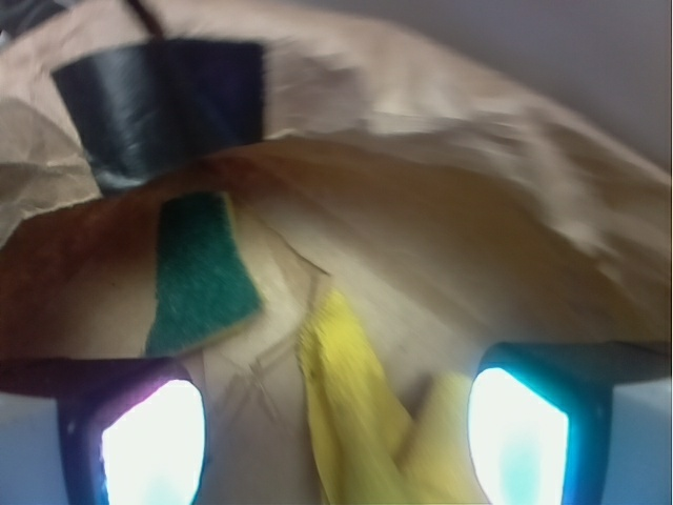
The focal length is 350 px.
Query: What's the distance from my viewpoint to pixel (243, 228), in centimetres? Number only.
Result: 15.2
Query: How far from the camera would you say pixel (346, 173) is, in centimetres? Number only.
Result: 13.9
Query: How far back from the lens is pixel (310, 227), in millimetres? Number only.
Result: 149
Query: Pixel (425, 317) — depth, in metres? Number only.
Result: 0.149
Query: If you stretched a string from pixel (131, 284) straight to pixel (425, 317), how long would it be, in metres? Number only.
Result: 0.124
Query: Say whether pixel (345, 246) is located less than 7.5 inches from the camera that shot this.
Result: Yep
